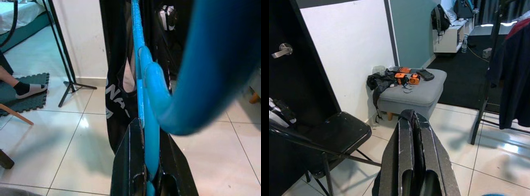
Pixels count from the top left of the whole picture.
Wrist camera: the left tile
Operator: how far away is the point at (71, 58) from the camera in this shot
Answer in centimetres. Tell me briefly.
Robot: The depth of the point at (71, 58) is 136.0 cm.
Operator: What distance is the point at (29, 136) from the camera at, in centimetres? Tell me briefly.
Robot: Measured from the camera, the point at (29, 136) is 111.3 cm away.
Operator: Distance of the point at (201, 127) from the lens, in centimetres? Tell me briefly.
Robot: Seen from the camera, the point at (201, 127) lies at a depth of 6.1 cm.
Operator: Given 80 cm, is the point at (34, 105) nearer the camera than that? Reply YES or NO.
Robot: NO
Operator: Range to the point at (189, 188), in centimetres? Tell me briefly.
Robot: Along the camera's viewing axis, the point at (189, 188) is 6.1 cm out.
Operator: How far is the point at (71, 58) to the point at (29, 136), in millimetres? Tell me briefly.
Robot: Measured point to point, the point at (71, 58) and the point at (29, 136) are 666 mm apart.
